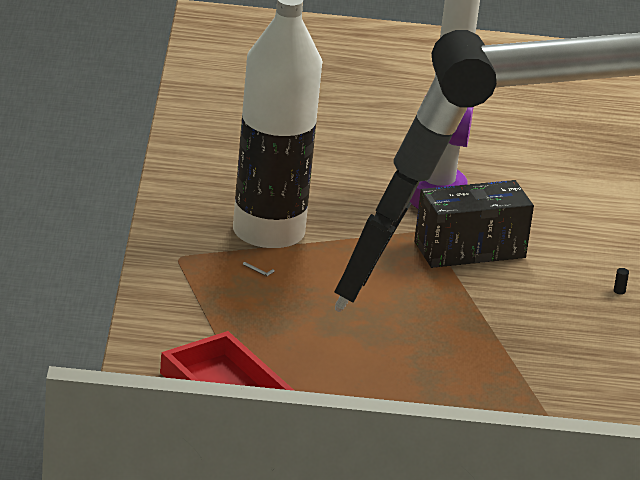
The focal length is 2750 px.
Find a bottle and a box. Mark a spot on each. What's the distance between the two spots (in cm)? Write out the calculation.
Bottle: at (277, 132), depth ~ 320.2 cm
Box: at (473, 223), depth ~ 326.4 cm
Gap in the image plane ~ 25.4 cm
Depth gap = 326.4 - 320.2 = 6.2 cm
Distance = sqrt(gap in the image plane**2 + depth gap**2) = sqrt(25.4**2 + 6.2**2) = 26.1 cm
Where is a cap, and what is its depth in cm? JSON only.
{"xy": [621, 281], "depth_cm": 325.9}
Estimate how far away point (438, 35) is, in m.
3.791
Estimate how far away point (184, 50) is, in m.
3.689
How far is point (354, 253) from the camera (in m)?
2.942
